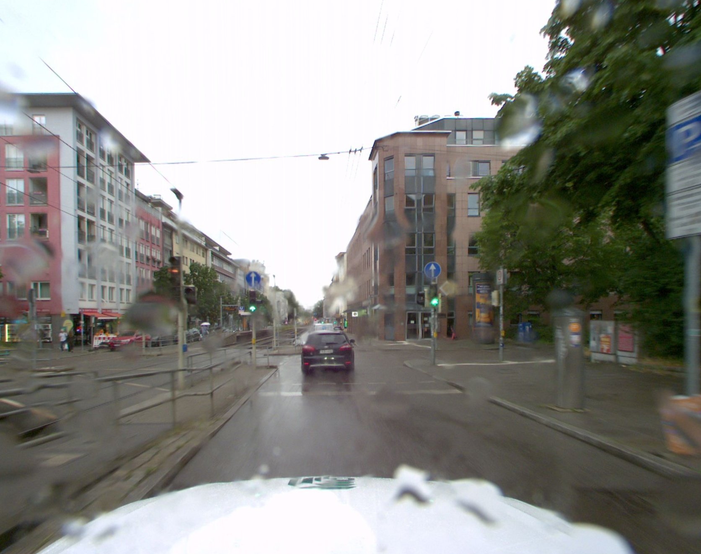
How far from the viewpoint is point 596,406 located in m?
6.97

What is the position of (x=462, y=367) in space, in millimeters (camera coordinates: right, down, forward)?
(3761, 3082, 14018)

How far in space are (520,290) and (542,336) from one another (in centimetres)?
484

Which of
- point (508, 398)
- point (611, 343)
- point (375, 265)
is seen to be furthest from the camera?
point (375, 265)

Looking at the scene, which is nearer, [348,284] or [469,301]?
[469,301]

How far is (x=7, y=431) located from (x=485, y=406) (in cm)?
883

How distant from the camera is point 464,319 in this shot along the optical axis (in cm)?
3543

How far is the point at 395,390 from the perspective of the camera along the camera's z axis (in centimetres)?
962

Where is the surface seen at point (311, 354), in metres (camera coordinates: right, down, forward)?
(-1.26, 2.40, 12.48)

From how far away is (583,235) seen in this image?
24665 mm

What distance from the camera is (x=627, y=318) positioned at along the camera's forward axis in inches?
495

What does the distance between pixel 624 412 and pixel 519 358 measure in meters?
10.6

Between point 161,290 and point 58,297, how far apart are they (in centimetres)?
1338

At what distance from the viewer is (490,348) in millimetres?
24170

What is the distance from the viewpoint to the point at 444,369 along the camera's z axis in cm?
1311

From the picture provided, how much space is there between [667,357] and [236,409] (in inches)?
470

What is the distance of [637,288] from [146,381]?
15079mm

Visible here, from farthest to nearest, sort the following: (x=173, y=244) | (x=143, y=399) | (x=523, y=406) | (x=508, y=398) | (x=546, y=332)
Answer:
(x=173, y=244), (x=546, y=332), (x=143, y=399), (x=508, y=398), (x=523, y=406)

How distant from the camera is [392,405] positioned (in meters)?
7.78

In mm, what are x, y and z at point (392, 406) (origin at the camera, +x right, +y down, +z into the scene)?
(790, 2466, 7654)

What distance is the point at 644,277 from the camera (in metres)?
12.2

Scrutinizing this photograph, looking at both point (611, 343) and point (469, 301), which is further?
point (469, 301)
